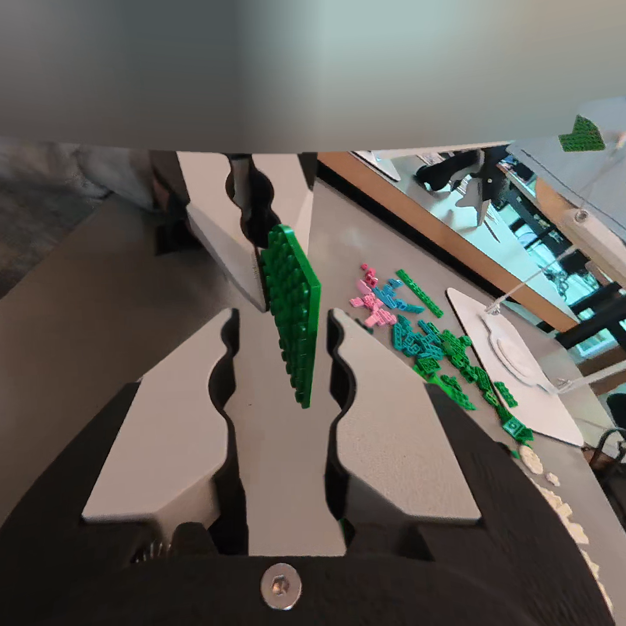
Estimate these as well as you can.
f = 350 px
Please report the distance between the lens and pixel (510, 220). Tell me briefly. 395.7 cm, roughly.
Please report the distance between the lens and pixel (507, 316). Tell me briefly. 64.2 cm, roughly.
Please report the distance between the lens and pixel (378, 175). Tell me briefly. 53.7 cm, roughly.
Please report the distance between the lens and pixel (456, 286). Tell me briefly. 58.6 cm, roughly.
